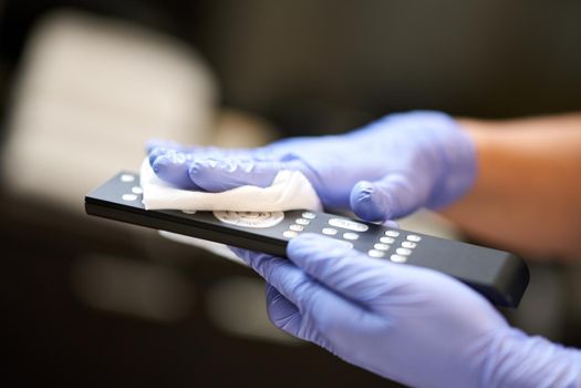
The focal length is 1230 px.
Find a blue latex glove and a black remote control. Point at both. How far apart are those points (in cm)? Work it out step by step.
Blue latex glove: at (343, 165), depth ≈ 63.6 cm
Black remote control: at (351, 232), depth ≈ 56.9 cm
Difference across the image ≈ 3.2 cm
Depth difference = 63.6 - 56.9 = 6.7 cm
Straight-line distance = √(difference across the image² + depth difference²) = √(3.2² + 6.7²) = 7.4 cm
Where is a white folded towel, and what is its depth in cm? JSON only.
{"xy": [229, 201], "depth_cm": 56.6}
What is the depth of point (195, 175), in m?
0.566
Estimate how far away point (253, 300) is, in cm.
90.7
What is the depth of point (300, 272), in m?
0.558
